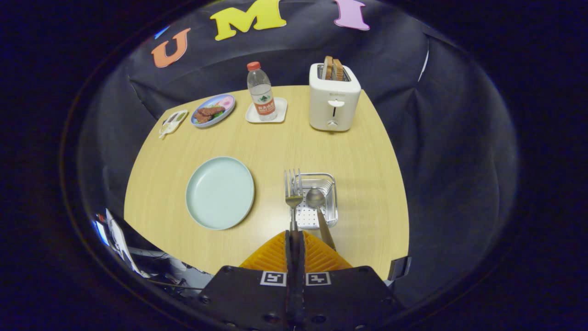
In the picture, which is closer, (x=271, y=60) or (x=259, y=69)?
(x=259, y=69)

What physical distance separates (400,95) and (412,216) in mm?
788

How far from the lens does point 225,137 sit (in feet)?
1.437

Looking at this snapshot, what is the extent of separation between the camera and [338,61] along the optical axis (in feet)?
0.934

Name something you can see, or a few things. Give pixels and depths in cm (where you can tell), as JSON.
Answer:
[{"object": "water bottle", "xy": [261, 92]}, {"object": "pale green plate", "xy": [219, 192], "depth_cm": 33.9}, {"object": "wooden table", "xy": [275, 142], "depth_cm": 41.5}, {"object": "wire cutlery holder", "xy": [332, 202]}, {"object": "metal fork", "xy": [293, 191]}, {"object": "white toaster", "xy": [334, 99], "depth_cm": 29.2}]

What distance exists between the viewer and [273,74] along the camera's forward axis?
1.850 ft

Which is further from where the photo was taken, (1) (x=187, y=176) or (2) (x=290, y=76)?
(2) (x=290, y=76)

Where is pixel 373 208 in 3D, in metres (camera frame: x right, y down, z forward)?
(0.179, 0.109, 0.307)

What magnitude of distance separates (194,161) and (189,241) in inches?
11.35

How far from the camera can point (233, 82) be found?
0.586 metres

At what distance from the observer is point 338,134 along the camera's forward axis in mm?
416

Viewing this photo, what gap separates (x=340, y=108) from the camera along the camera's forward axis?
316 mm

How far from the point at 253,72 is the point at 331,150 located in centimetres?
31.3

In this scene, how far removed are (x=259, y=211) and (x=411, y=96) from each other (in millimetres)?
918

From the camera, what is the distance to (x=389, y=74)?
0.468m

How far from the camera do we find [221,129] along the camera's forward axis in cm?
45.8

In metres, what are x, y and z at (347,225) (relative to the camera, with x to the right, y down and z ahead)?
(0.108, 0.144, 0.293)

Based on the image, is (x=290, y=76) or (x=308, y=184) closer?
(x=308, y=184)
